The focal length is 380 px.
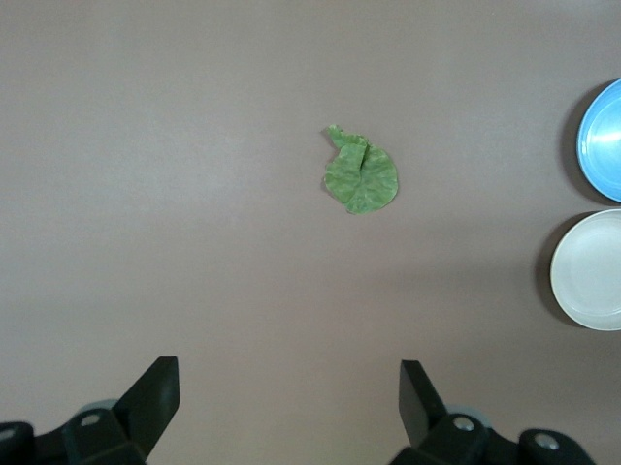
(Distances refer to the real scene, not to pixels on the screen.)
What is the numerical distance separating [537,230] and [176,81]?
632 millimetres

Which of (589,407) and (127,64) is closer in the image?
(127,64)

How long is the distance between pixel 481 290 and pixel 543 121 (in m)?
0.288

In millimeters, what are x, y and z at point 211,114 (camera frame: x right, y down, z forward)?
(-164, -196, 601)

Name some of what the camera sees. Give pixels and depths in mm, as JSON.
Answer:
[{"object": "blue plate", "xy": [604, 139], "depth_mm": 587}, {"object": "lettuce", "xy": [361, 173], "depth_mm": 599}]

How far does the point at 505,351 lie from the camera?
63.9 cm

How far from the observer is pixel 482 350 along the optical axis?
0.640 m

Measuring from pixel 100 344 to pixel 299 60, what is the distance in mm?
585

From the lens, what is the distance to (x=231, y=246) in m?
0.626

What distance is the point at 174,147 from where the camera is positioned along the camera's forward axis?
0.608 m

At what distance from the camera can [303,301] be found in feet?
2.083

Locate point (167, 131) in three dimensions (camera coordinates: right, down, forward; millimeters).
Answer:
(-236, -171, 605)

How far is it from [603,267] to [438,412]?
2.162ft

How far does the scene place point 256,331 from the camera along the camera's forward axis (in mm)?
643

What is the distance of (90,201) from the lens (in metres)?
0.621

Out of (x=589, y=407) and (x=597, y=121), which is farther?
(x=589, y=407)

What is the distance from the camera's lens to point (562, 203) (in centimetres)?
60.8
